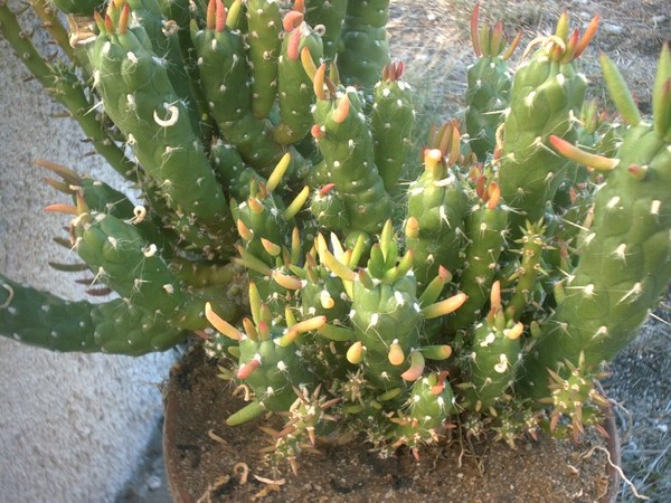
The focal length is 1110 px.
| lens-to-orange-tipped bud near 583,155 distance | 63.0 centimetres |
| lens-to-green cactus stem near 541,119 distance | 71.1 centimetres |
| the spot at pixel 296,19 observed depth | 76.2 centimetres |
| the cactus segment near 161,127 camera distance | 75.1 centimetres |
